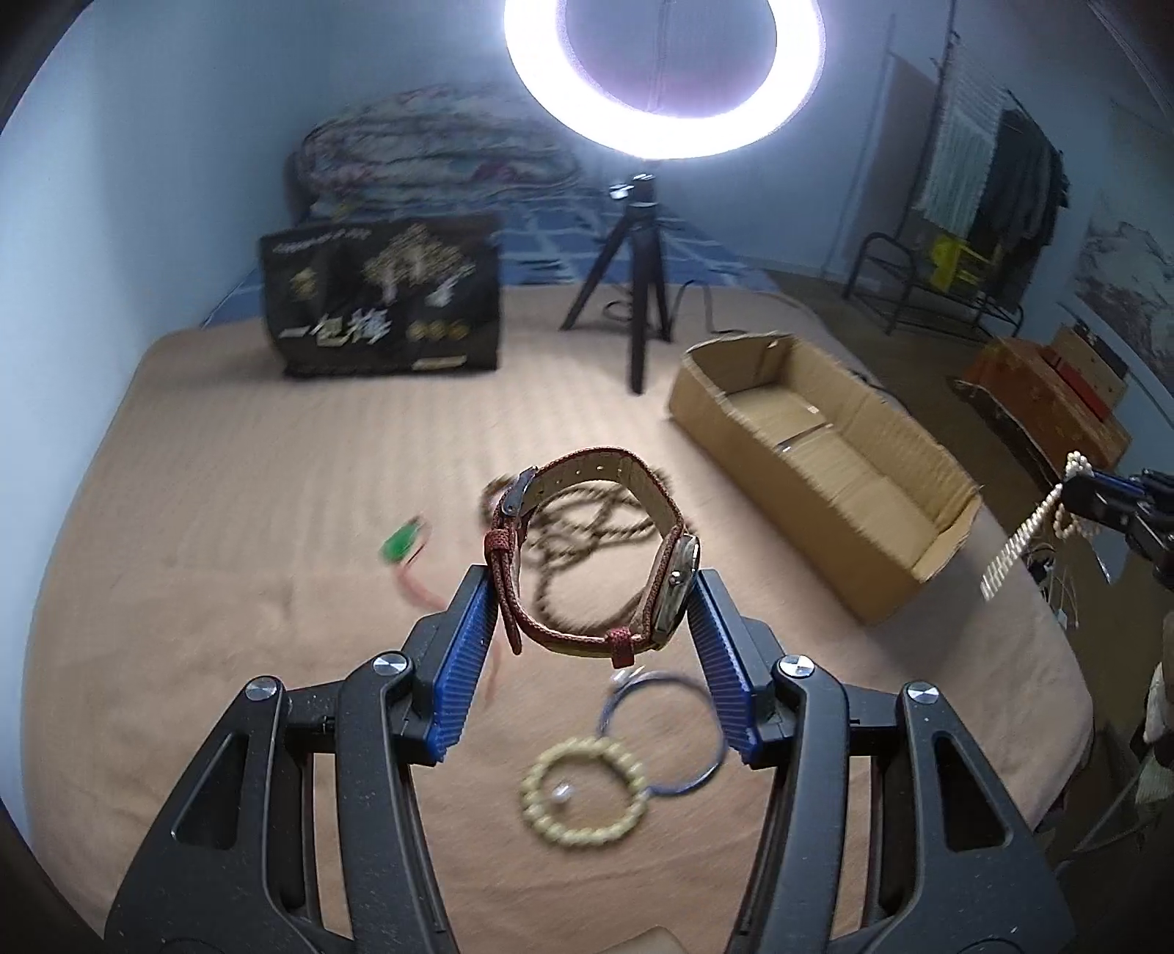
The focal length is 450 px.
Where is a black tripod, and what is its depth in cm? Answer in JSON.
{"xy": [637, 223], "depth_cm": 37.0}
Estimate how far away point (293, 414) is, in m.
0.342
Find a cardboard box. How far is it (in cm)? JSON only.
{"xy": [862, 492], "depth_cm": 34.8}
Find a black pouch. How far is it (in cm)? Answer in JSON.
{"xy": [397, 296], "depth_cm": 35.8}
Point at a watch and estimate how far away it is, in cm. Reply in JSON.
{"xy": [658, 614], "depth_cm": 10.3}
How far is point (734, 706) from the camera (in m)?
0.075
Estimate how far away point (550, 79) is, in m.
0.262
